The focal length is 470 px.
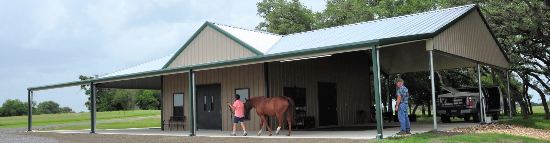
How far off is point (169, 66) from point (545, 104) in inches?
752

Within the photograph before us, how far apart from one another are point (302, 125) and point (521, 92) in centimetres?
2560

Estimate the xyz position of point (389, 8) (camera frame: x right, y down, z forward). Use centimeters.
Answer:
(703, -390, 2903)

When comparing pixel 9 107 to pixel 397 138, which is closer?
pixel 397 138

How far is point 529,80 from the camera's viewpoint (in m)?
30.2

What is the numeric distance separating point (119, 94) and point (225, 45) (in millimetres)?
55321

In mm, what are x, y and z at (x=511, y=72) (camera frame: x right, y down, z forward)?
(13780, 73, 27431)

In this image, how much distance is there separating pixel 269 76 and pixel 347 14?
49.8ft

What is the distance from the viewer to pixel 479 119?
15.9m

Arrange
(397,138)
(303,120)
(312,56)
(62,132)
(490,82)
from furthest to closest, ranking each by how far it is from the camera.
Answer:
(490,82) > (62,132) > (303,120) > (312,56) > (397,138)

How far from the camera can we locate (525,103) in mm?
33345

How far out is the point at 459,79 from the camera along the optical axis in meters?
30.1

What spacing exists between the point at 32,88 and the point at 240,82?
1046 centimetres

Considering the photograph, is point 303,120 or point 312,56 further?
point 303,120

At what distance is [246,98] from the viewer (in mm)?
14897

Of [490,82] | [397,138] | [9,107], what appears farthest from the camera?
[9,107]

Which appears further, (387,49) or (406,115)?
(387,49)

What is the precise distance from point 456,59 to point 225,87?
26.1ft

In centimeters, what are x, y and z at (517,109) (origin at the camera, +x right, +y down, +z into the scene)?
(2452, 386, 4764)

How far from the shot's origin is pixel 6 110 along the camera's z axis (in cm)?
7249

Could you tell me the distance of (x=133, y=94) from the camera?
7015 cm

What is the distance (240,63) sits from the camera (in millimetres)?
13326

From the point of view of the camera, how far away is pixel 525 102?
110 feet
